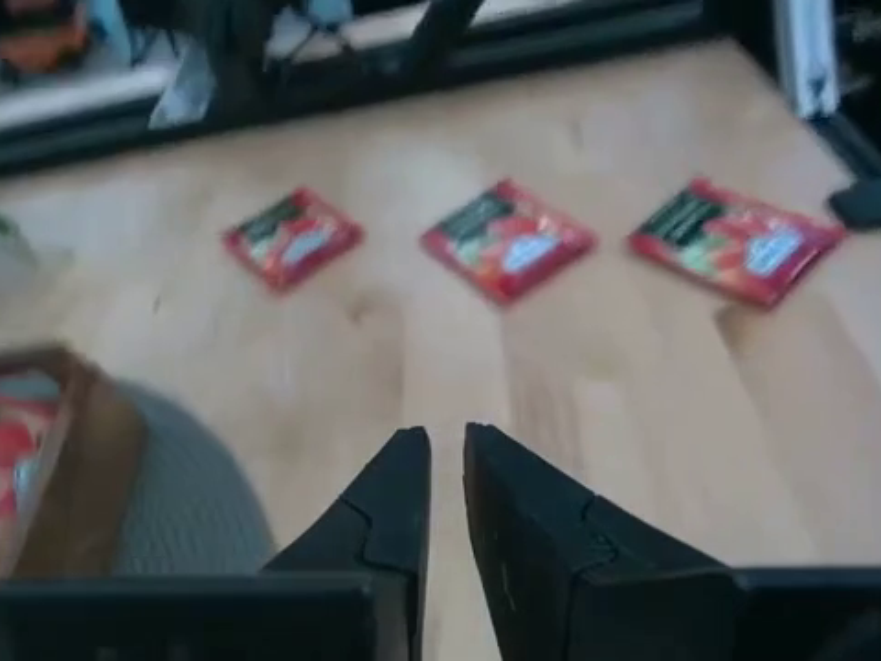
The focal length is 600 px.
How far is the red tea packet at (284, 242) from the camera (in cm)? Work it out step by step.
True size ~ 6.5 cm
Edge pixels: (248, 266), (334, 210)
Size in pixels = sqrt((334 - 248)**2 + (266 - 210)**2) = 103 px
Distance from the camera = focal length * true size / size in pixels = 600 * 6.5 / 103 = 37.9 cm
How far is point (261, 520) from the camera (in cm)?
24.5
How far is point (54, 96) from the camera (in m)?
0.606
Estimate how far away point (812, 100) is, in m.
0.339
